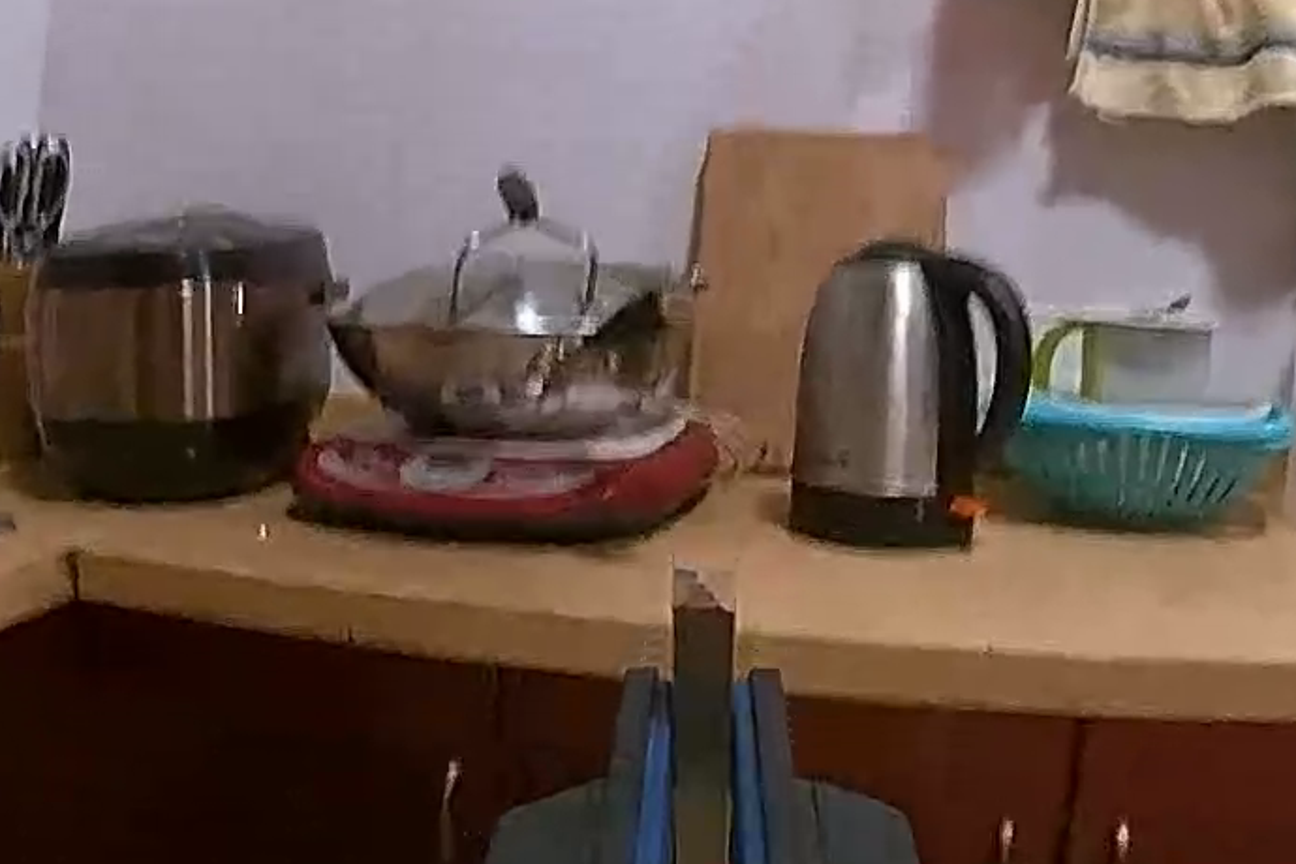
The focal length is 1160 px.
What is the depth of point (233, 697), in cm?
76.4
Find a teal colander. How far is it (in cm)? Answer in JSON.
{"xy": [1148, 449], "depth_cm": 89.3}
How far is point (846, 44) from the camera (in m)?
1.180
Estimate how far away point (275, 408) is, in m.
0.967
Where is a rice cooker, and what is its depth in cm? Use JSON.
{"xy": [181, 355], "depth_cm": 89.0}
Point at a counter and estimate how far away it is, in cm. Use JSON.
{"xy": [1082, 609], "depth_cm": 72.3}
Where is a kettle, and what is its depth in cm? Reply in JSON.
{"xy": [904, 393], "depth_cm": 85.8}
